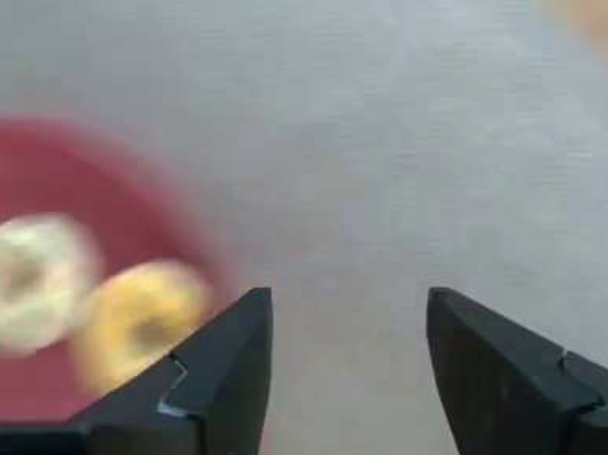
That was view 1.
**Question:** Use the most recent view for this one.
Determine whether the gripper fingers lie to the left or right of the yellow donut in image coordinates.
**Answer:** Right.

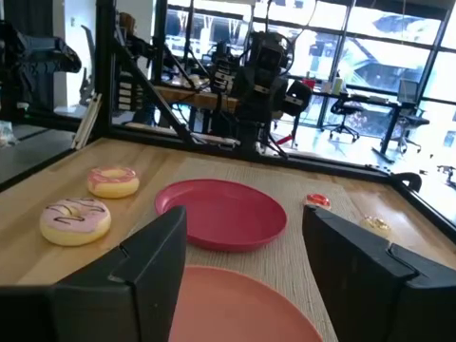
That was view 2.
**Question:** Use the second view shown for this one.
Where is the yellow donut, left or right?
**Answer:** Left.

